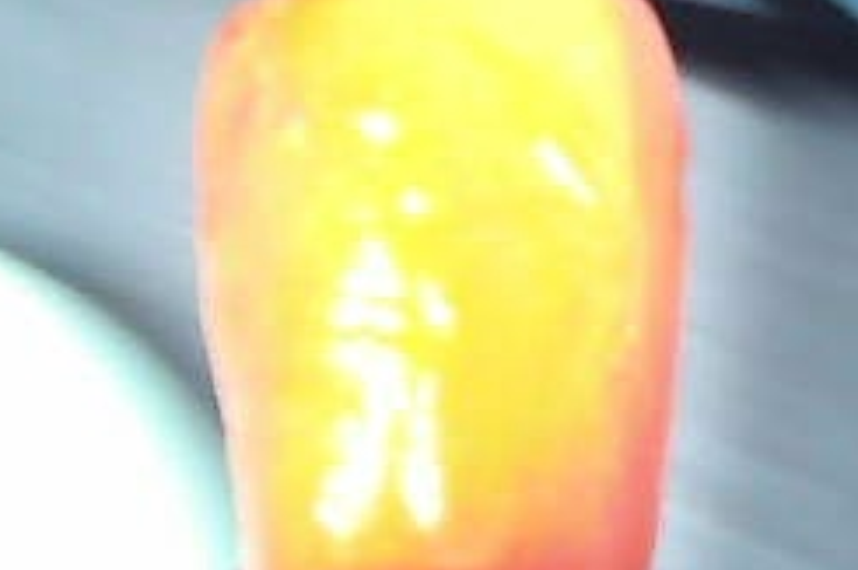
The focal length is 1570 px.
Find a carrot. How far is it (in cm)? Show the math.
Location: (436, 117)
Edges: (243, 543), (649, 543)
Span in the image = 649 − 243 = 406 px
True span ≈ 2.9 cm
Depth = focal length × true span / span in the image = 1570 × 2.9 / 406 = 11.2 cm
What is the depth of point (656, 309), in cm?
11.4
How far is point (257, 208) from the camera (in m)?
0.11
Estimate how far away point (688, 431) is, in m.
0.24
